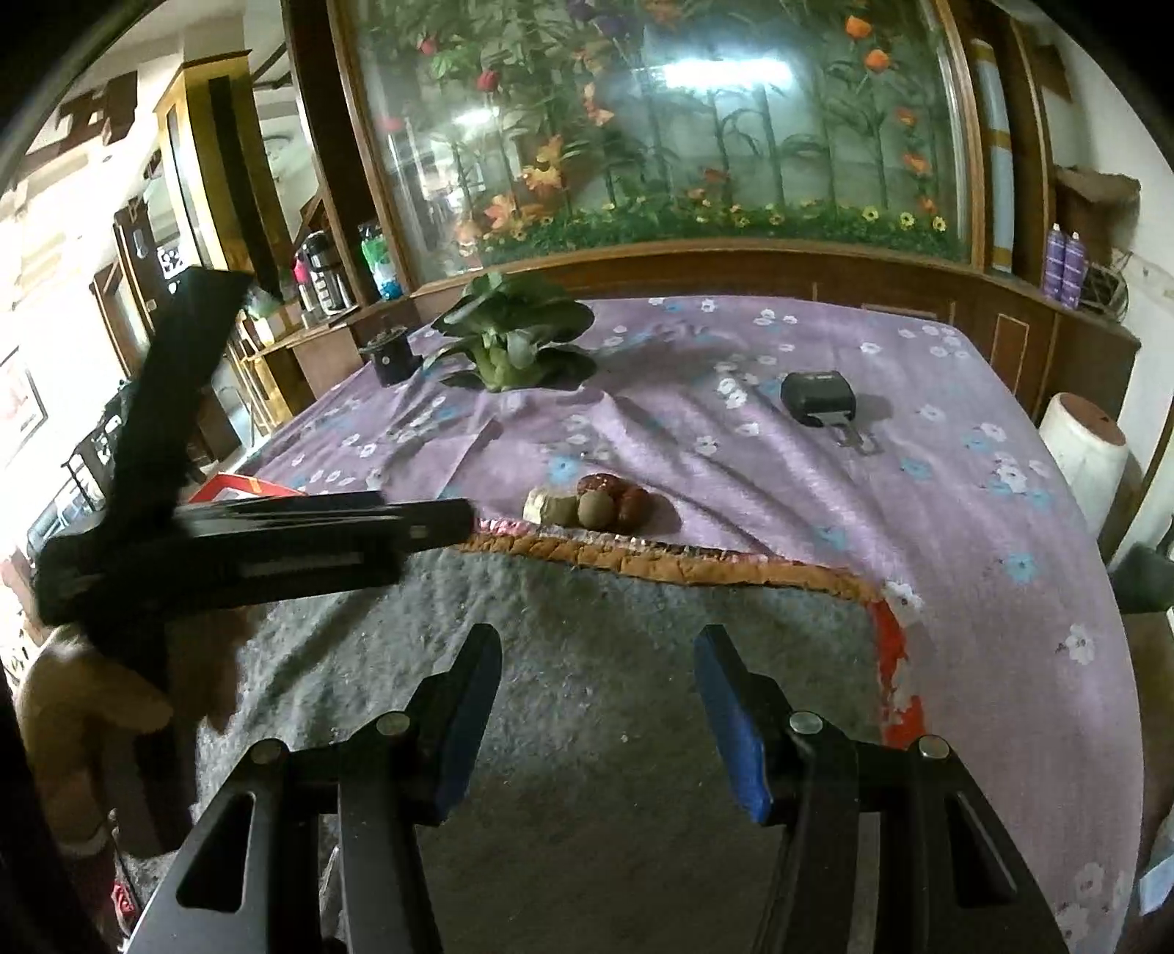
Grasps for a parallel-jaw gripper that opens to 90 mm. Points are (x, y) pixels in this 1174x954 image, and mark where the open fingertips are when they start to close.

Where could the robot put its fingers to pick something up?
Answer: [[776, 407], [859, 404]]

